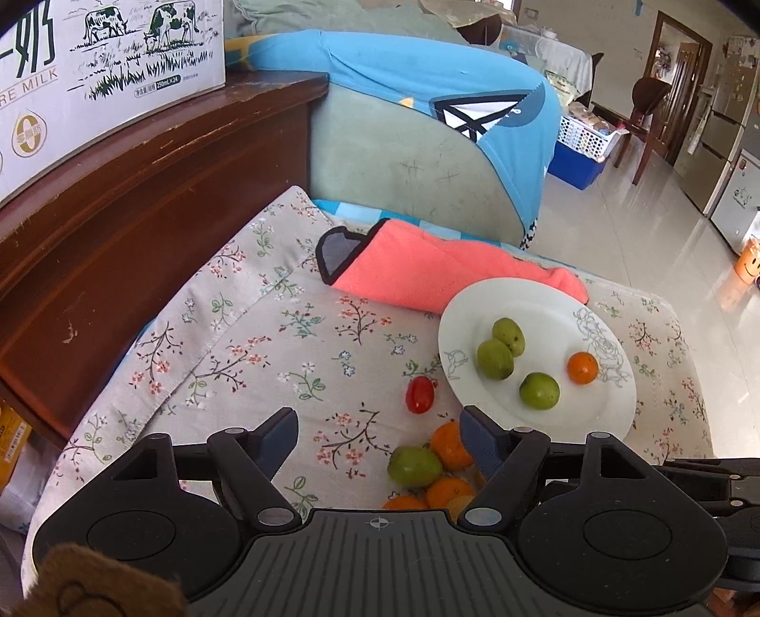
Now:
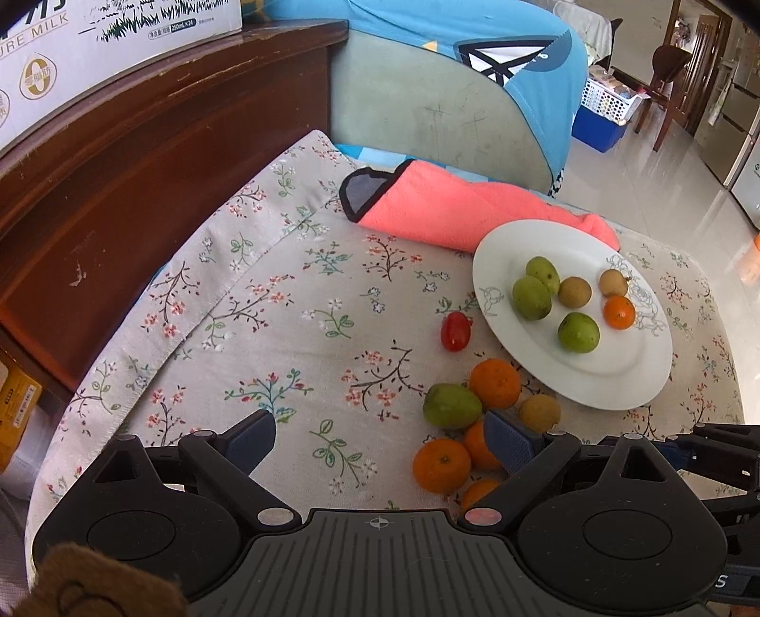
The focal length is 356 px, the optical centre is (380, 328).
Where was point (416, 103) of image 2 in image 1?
[392, 159]
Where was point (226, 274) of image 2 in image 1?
[208, 334]
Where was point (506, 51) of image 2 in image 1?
[480, 107]
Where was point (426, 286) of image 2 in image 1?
[394, 349]
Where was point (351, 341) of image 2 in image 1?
[323, 403]
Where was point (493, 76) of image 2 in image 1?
[466, 133]
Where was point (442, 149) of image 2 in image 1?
[417, 204]
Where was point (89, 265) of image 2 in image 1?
[79, 324]
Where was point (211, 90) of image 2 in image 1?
[193, 154]
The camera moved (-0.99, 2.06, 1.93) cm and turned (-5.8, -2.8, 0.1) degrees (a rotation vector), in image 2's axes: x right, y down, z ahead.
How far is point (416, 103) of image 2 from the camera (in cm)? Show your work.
Match in image 1: (392, 159)
Lens distortion: too large to triangulate
Depth ≈ 37.7 cm
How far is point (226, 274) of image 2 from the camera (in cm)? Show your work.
Match in image 1: (208, 334)
Lens distortion: too large to triangulate
Depth ≈ 27.1 cm
